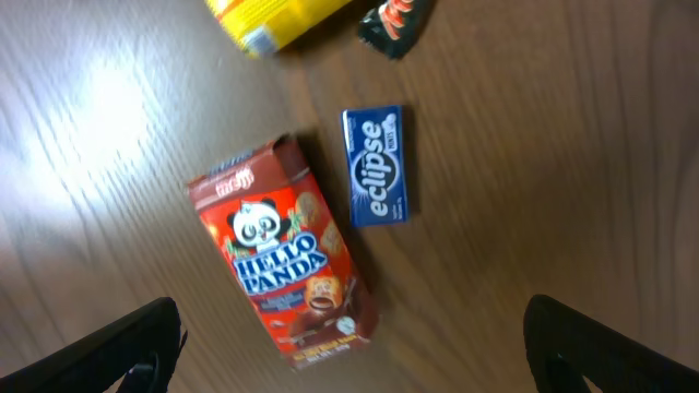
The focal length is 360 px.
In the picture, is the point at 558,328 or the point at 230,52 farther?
the point at 230,52

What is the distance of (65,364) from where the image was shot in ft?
0.197

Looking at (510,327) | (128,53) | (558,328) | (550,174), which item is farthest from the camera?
(510,327)

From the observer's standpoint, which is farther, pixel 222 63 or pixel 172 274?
pixel 172 274

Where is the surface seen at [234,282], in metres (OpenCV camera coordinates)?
(-0.085, 0.066, 0.269)

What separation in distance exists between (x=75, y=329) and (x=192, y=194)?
0.171 meters

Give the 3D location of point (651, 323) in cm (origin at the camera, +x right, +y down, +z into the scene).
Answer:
(24.9, 10.5, 28.7)

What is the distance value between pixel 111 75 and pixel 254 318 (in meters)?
0.200

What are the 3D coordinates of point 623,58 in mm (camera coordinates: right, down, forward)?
(187, -92, 236)

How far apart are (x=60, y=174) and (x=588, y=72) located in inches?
14.58

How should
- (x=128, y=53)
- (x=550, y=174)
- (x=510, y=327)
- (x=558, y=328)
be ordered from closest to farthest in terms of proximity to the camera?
(x=558, y=328) < (x=128, y=53) < (x=550, y=174) < (x=510, y=327)

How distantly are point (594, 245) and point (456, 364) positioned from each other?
14.4cm

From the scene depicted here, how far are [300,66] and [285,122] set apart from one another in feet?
0.124

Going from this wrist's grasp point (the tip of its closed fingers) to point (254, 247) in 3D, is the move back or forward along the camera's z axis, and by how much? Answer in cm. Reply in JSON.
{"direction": "forward", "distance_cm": 12.2}

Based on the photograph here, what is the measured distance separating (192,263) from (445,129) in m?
0.209

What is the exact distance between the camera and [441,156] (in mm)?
249

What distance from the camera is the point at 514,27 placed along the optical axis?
0.754ft

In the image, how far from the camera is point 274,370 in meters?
0.288

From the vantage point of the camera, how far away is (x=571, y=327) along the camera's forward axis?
76 mm

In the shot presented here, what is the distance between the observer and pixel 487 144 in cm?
24.8

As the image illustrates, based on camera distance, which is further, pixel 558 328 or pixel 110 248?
pixel 110 248

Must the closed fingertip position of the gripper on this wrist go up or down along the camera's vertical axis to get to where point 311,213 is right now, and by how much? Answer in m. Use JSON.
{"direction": "up", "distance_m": 0.023}

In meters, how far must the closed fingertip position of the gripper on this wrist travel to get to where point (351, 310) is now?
0.143

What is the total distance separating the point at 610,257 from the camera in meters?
0.271

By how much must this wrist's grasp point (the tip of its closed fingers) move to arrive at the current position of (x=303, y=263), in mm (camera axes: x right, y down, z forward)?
(-27, 8, 125)

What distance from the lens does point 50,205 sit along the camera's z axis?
0.251 m

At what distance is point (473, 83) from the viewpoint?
23.8 centimetres
